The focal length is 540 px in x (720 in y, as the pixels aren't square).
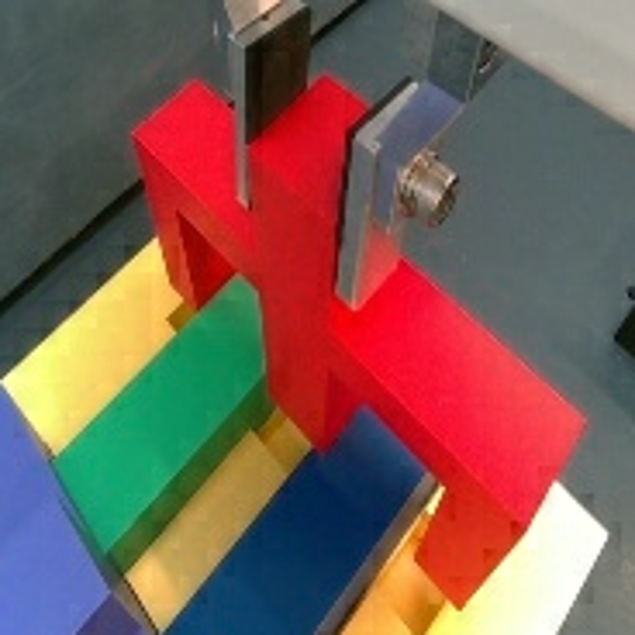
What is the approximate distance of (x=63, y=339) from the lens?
258 mm

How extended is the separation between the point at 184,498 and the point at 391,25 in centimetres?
35.4

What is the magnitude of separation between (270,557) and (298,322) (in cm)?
6.6

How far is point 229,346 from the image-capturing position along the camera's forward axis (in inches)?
9.00

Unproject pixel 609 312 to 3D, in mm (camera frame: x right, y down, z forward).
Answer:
(177, -2, 339)

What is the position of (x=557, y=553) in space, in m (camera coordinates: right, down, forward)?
(0.097, 0.072, 0.223)

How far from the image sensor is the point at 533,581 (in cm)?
21.8

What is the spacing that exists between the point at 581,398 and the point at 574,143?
159 mm

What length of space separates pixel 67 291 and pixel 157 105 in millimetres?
114

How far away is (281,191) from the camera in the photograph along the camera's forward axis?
144 mm

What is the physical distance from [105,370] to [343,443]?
120mm

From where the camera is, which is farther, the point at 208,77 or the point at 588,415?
the point at 208,77

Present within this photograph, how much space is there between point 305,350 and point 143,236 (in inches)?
8.44

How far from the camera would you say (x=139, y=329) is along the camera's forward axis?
0.262 metres

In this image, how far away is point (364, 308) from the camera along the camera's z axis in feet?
0.542

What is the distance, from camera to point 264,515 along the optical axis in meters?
0.197

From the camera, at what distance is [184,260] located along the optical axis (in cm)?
22.5

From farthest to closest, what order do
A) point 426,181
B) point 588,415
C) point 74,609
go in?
point 588,415 > point 74,609 > point 426,181

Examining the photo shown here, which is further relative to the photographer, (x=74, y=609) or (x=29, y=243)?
(x=29, y=243)

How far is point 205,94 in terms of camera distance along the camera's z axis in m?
0.207

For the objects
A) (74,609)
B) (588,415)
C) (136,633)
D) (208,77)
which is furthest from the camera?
(208,77)

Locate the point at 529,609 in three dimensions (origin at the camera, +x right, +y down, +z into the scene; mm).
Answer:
(82, 85, 214)

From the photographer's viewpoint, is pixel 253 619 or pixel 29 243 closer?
pixel 253 619
